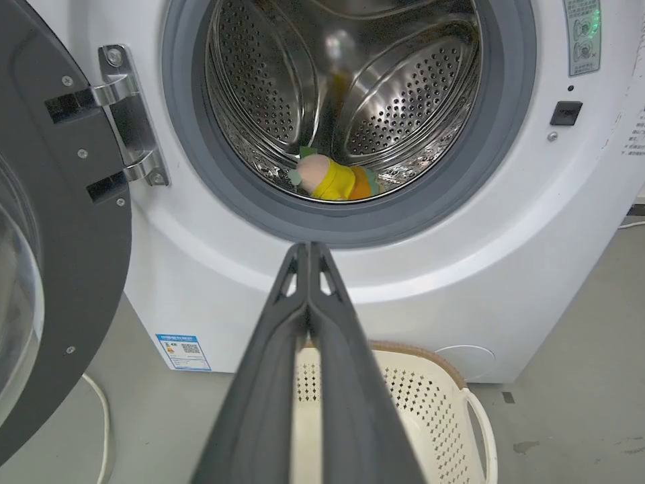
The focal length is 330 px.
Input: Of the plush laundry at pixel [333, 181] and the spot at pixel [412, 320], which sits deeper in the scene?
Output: The plush laundry at pixel [333, 181] is farther.
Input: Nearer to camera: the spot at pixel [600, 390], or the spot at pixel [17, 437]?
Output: It looks like the spot at pixel [17, 437] is nearer.
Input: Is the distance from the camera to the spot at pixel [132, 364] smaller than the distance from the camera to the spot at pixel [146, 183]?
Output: no
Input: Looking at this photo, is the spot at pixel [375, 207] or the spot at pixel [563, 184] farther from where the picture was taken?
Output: The spot at pixel [375, 207] sits farther back.
